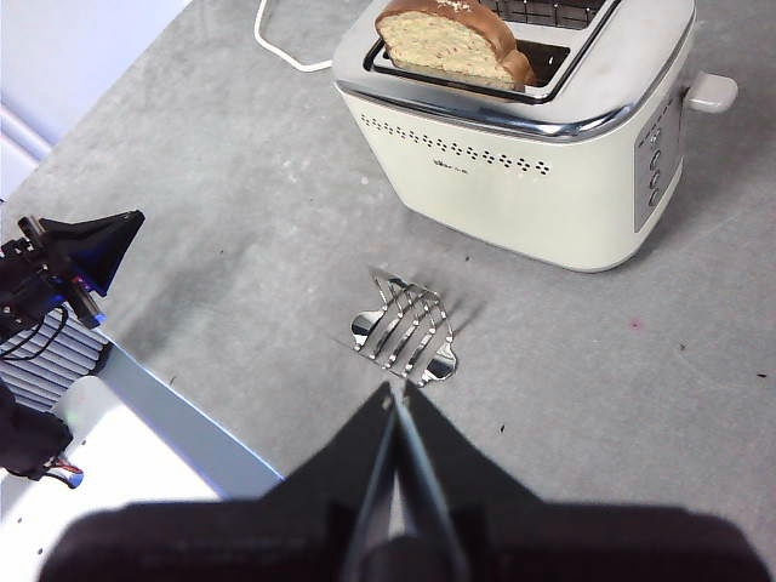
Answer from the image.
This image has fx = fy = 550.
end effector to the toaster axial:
25 centimeters
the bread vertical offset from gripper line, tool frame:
up: 9 centimeters
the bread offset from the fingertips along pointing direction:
28 centimeters
